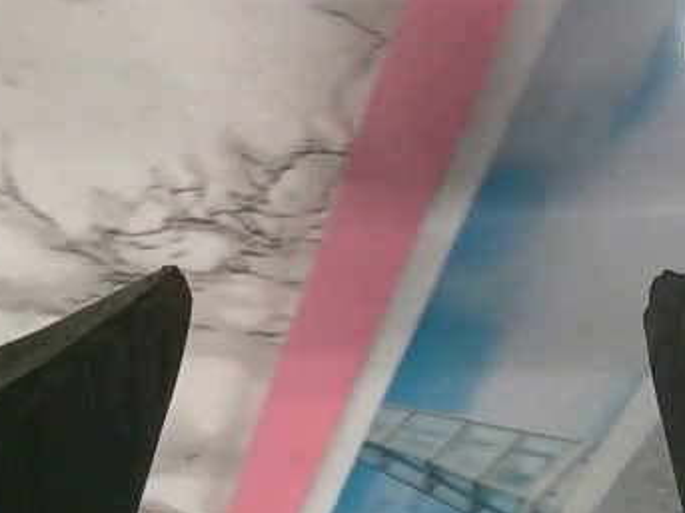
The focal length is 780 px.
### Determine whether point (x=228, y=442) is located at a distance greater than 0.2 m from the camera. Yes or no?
Yes.

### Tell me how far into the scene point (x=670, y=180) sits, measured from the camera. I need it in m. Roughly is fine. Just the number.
0.17

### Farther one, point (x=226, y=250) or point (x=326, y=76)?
point (x=226, y=250)

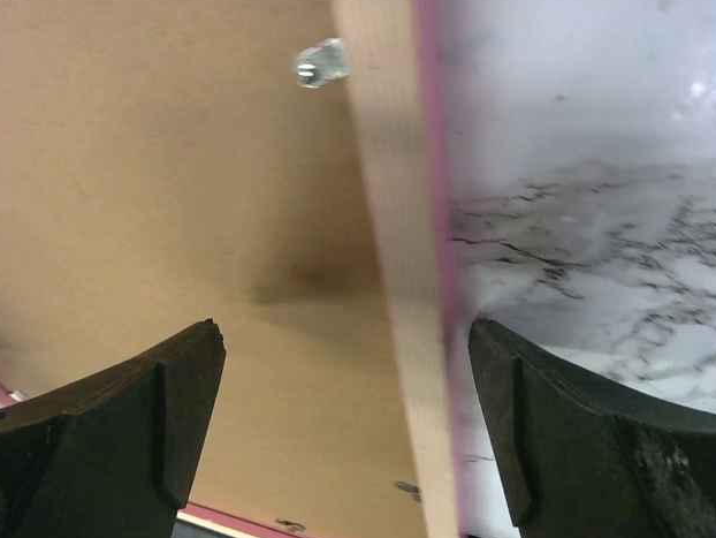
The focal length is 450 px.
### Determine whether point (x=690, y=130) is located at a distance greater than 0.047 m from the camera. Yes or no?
Yes.

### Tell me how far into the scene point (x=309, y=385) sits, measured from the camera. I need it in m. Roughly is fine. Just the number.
0.20

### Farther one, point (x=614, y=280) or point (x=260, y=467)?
point (x=260, y=467)

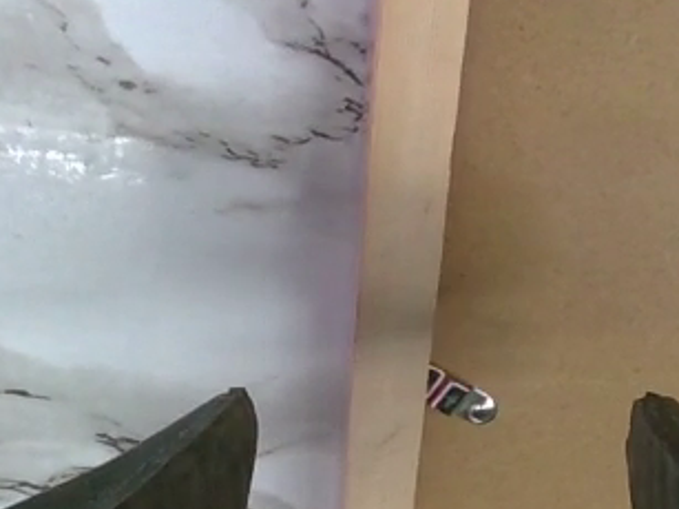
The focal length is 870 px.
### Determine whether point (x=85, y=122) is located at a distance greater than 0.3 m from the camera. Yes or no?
No.

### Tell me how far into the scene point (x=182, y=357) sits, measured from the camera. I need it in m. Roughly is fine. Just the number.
0.19

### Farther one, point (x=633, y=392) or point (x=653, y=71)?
point (x=633, y=392)

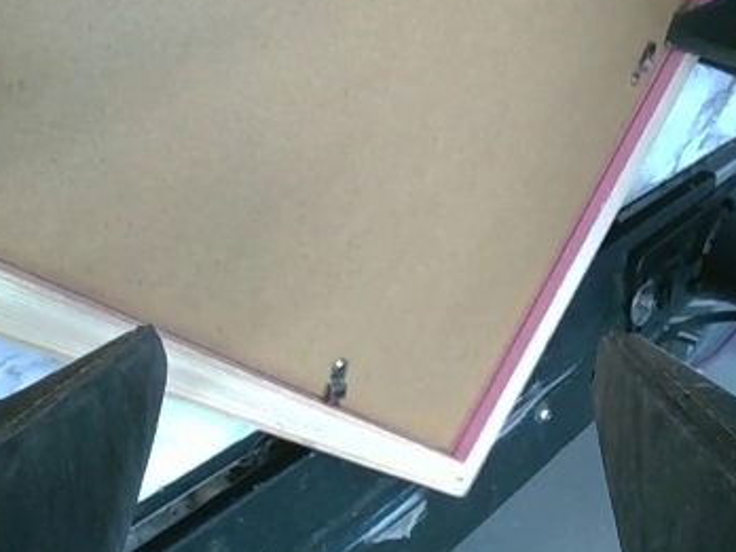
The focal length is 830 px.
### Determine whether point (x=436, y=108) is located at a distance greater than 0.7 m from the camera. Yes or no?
No.

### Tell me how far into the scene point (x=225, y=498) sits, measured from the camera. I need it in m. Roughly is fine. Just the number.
0.31

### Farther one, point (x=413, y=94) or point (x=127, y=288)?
point (x=413, y=94)

